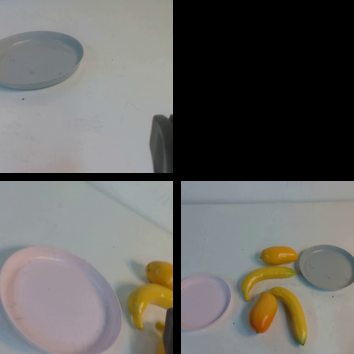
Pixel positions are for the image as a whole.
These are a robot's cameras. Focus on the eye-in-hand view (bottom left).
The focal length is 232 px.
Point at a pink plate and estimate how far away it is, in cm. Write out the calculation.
Pixel: (57, 300)
Opposite edges: (20, 249), (98, 353)
Apparent span = sqrt((98 - 20)**2 + (353 - 249)**2) = 130 px
True span ~ 18.3 cm
Distance = focal length * true span / apparent span = 232 * 18.3 / 130 = 32.7 cm
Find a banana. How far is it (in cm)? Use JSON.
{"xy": [151, 298], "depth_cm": 42.1}
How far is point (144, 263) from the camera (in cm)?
60.0
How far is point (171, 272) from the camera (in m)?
0.495
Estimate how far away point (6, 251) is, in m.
0.345
